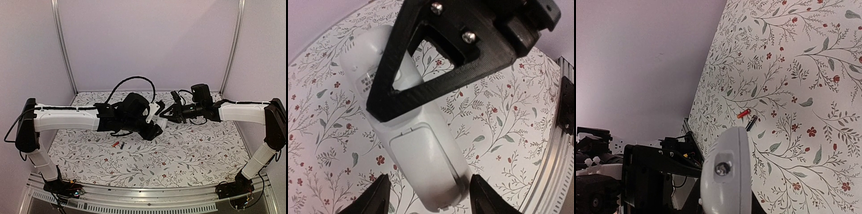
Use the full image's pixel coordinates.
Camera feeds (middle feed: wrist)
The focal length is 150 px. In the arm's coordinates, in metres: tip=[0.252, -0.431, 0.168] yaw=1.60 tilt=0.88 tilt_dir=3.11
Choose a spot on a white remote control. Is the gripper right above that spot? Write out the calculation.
White remote control: pixel (422, 156)
Spot straight below the gripper: (430, 183)
Gap right in the image ≈ -0.006 m
Gap up in the image ≈ 0.017 m
Image right, in the arm's axes = (cos(yaw), sin(yaw)) = (cos(1.60), sin(1.60)) = (-0.029, 1.000)
Image up, in the arm's axes = (-sin(yaw), cos(yaw)) = (-1.000, -0.029)
Move = gap right × image right + gap up × image up = -0.006 × (-0.029, 1.000) + 0.017 × (-1.000, -0.029) = (-0.017, -0.006) m
New position = tip + move = (0.252, -0.431) + (-0.017, -0.006) = (0.235, -0.437) m
Distance to move = √((-0.017)² + (-0.006)²) = 0.018 m
Lined up (within 0.02 m)? 0.018 < 0.02, so yes
